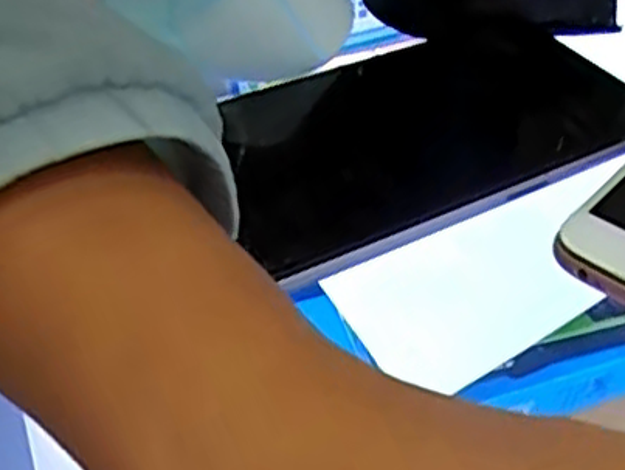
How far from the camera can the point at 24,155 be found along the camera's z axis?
16.0cm

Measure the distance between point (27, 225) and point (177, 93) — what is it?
0.047m

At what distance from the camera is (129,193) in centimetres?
16.1

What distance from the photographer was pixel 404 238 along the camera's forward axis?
23.8 centimetres

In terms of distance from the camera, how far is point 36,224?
6.09 inches

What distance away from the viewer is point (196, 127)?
18.2cm

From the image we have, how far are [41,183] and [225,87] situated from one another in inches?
5.41

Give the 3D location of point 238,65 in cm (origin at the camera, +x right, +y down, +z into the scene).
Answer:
(-2.4, -5.4, 29.2)

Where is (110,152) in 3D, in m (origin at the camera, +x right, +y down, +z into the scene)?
(-0.036, -0.015, 0.166)

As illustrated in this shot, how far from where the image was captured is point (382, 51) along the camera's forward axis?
0.986 feet

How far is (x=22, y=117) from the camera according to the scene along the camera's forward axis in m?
0.162

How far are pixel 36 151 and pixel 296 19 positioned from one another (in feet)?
0.547

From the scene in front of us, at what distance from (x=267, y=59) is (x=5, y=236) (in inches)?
6.44

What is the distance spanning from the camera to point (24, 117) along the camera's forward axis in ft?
0.532

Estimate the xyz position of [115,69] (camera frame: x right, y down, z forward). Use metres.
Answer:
(-0.036, -0.031, 0.171)

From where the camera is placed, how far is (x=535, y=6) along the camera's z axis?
0.326m
